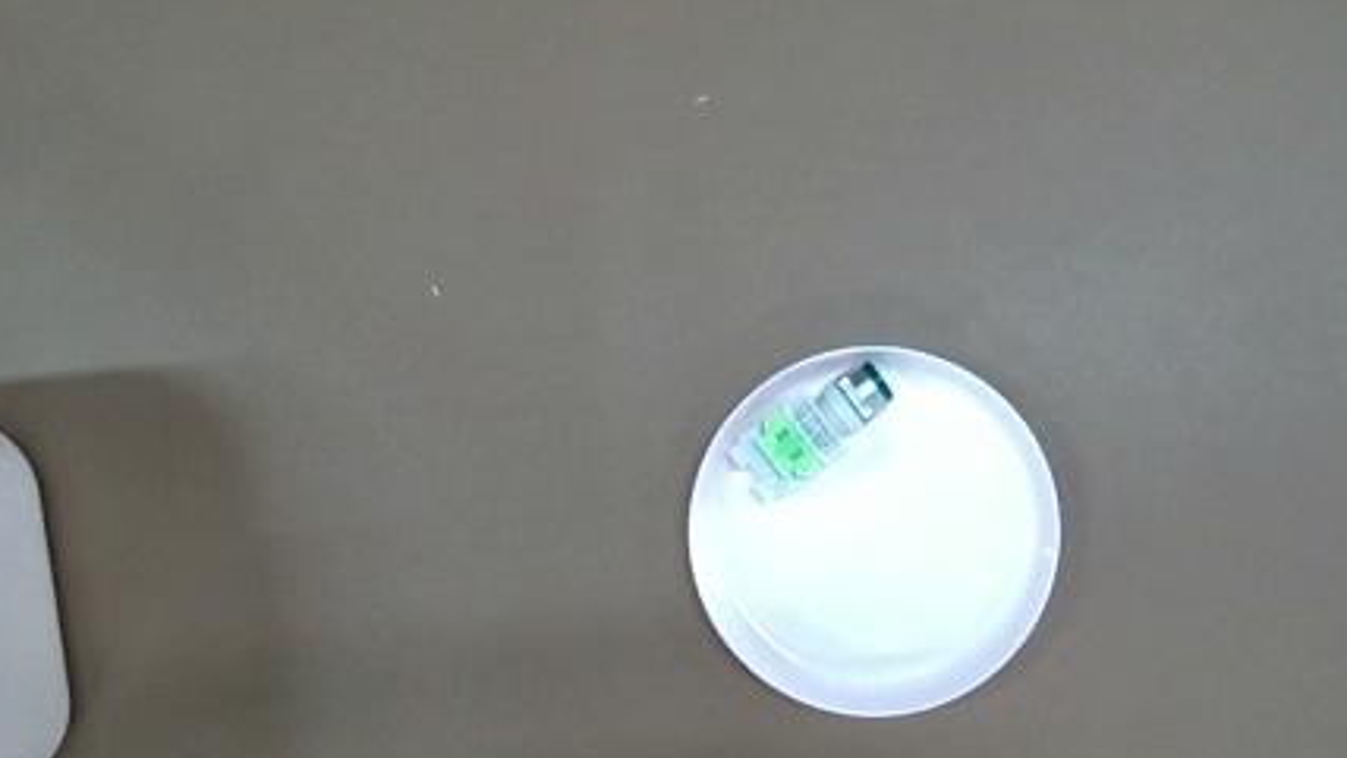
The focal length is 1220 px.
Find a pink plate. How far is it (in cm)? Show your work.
Location: (920, 621)
Endpoints: (687, 531), (1062, 531)
Span in pixels = 1062 - 687 = 375 px
Real span ≈ 18.7 cm
Distance from the camera = focal length · real span / span in pixels = 1220 · 18.7 / 375 = 60.8 cm
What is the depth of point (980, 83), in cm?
61.0
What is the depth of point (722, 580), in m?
0.619
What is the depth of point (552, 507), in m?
0.630
